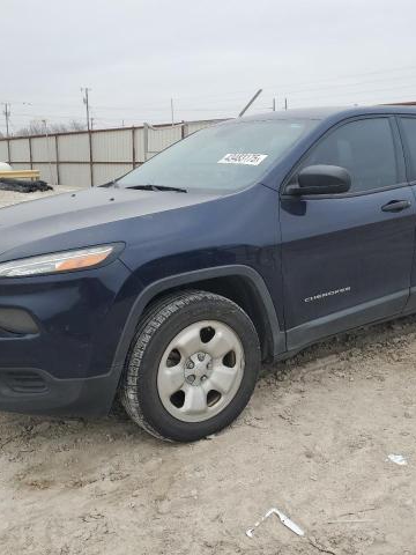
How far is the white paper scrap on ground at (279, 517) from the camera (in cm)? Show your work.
Edges: (245, 531), (304, 531)
True size ≈ 24.1 cm
Size in the image = 304 - 245 = 59 px
Focal length ≈ 580 px
Depth = focal length · true size / size in the image = 580 · 24.1 / 59 = 236.9 cm
